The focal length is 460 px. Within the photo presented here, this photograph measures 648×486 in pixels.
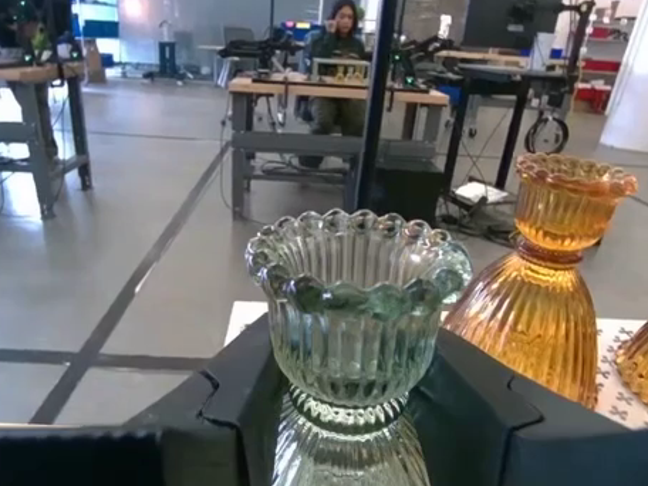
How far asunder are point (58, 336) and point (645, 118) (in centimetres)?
477.3

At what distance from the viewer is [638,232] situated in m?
2.700

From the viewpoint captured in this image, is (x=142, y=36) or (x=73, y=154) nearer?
(x=73, y=154)

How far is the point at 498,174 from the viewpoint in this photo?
122.65 inches

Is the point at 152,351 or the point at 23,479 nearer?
the point at 23,479

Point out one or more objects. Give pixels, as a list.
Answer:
- clear ribbed glass candle holder (357,327)

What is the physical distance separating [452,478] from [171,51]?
18.717 feet

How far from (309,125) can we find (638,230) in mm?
1996

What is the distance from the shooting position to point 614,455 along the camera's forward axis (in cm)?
4.3

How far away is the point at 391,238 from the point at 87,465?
0.073 m

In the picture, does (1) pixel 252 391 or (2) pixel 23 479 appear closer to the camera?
(2) pixel 23 479

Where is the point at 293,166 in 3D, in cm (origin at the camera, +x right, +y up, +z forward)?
(-20.7, 50.3, 306.8)

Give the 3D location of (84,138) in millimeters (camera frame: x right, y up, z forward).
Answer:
(-1698, 740, 3179)

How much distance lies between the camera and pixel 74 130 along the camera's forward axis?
3079mm

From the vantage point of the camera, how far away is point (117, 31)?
196.92 inches

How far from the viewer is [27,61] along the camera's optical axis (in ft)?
8.157

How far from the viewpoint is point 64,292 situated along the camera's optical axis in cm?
196.6

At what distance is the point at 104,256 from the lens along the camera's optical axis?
225.2 cm
